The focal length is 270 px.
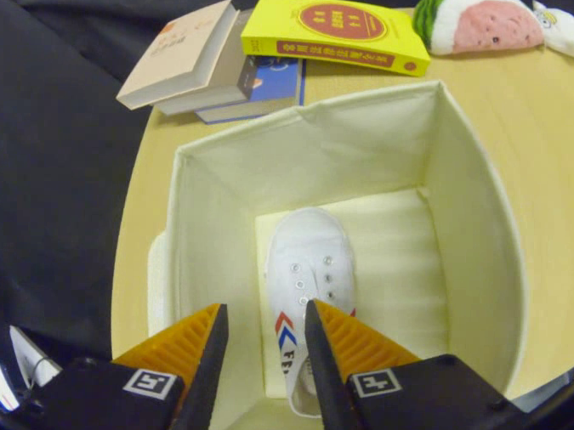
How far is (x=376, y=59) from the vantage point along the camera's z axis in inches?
11.83

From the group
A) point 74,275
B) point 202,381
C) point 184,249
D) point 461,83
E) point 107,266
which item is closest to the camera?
point 202,381

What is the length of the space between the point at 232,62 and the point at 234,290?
340 millimetres

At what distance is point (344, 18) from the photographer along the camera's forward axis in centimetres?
30.2

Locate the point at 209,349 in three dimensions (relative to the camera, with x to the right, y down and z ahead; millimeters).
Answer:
(-32, 68, 102)

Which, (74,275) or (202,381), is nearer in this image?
(202,381)

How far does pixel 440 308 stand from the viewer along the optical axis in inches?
9.07

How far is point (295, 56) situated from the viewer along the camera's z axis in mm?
320

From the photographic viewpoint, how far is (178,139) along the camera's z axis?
42.5 centimetres

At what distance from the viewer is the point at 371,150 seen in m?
0.204

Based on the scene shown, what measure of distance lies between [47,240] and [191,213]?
67.3cm

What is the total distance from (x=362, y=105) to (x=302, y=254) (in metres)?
0.169

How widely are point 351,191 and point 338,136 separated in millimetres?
104

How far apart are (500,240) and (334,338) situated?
0.103 meters

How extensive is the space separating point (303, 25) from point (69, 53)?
2.252 ft

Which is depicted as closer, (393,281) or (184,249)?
(184,249)

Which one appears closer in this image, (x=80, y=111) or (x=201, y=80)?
(x=201, y=80)

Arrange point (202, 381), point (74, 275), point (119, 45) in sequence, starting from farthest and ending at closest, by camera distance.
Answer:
point (74, 275), point (119, 45), point (202, 381)

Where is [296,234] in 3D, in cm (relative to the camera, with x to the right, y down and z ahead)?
(1.0, 2.2, 27.7)

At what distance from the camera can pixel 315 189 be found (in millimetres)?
262

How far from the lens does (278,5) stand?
0.311 m

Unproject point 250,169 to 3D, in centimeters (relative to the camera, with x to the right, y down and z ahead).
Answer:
(-2.9, -4.1, 21.5)

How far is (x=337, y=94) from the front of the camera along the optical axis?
1.157 feet
